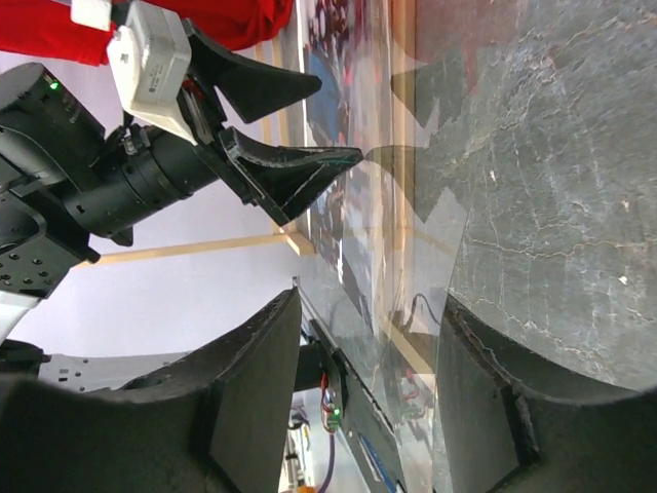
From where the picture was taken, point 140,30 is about 24.2 centimeters away.
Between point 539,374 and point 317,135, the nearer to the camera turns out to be point 539,374.
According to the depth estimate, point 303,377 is 59.8 centimeters from the camera.
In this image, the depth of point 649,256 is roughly 12.4 centimeters.
